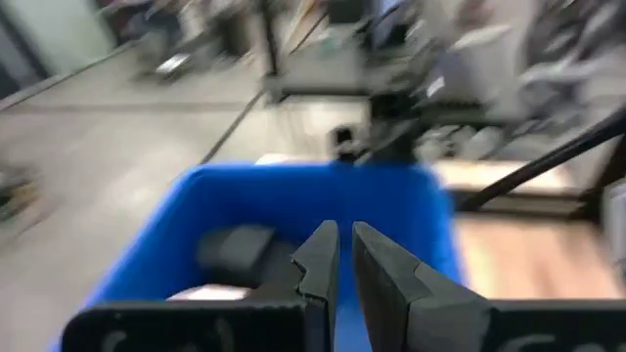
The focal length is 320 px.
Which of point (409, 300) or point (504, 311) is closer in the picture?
point (504, 311)

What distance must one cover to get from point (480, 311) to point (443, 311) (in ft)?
0.033

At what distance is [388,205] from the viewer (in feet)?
1.638

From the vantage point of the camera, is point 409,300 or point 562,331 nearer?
point 562,331

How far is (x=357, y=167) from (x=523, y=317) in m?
0.447

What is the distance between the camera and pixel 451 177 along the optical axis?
63.2 cm

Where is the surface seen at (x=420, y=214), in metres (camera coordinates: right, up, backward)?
(0.160, -0.054, -0.486)

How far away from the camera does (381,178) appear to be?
18.72 inches

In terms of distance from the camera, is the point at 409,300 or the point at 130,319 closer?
the point at 130,319

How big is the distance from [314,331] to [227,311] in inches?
0.40

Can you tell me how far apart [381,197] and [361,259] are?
16.39 inches

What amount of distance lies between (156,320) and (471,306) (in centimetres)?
3.7

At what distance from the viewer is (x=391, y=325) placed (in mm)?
66

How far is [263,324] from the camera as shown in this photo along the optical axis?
3.5cm

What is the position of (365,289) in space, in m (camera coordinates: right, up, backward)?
(0.014, -0.030, -0.086)

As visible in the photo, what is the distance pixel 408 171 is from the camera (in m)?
0.458

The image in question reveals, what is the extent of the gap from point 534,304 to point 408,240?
0.512 m

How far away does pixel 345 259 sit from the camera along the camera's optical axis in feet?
1.815

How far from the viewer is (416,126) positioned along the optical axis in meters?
0.466

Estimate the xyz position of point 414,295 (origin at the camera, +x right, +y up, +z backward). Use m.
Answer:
(0.018, -0.022, -0.059)

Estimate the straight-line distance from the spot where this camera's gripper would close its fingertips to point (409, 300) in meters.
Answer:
0.052

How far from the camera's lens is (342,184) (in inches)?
19.77

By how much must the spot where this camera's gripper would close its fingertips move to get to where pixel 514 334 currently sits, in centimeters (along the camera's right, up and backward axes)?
(1.3, 0.1, 7.4)
